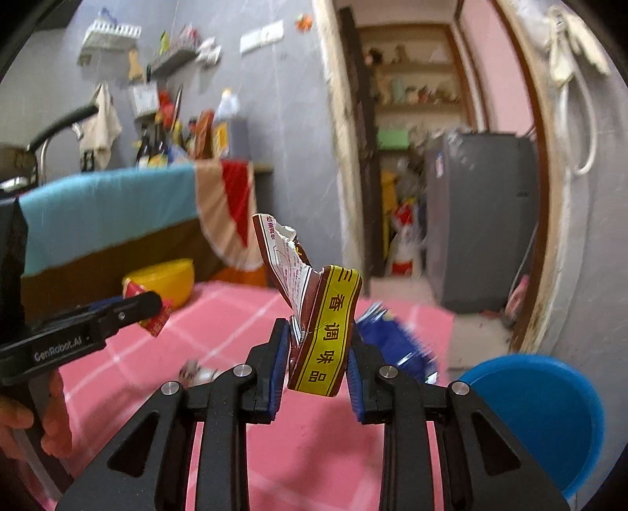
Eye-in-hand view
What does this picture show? A black two-jawed gripper holds a torn seasoning packet over a pink checked cloth, with cluttered shelves, a blue tub and a doorway to another room around it.
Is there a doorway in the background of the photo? Yes, there is a doorway leading into another room.
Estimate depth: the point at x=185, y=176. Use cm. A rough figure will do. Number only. 40
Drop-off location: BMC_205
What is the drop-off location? The drop-off location is BMC_205.
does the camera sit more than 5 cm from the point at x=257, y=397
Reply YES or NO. YES.
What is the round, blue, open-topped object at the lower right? It is a blue plastic tub or basin.
